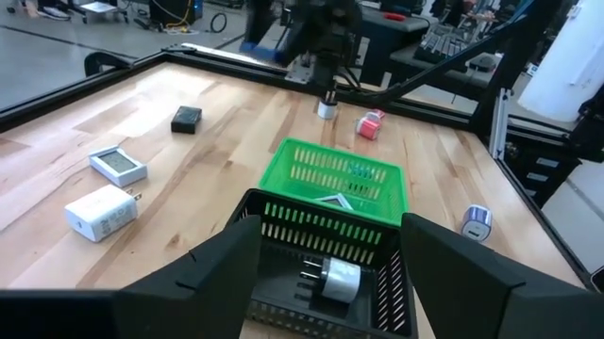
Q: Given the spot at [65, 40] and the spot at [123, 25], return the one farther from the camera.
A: spot at [123, 25]
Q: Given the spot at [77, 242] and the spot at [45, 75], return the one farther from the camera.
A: spot at [45, 75]
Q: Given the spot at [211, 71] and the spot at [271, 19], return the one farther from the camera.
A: spot at [211, 71]
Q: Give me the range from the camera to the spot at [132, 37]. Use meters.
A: 3.44
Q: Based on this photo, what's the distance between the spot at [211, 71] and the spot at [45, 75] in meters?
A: 2.45
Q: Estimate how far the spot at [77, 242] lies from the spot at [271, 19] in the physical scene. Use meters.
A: 0.34
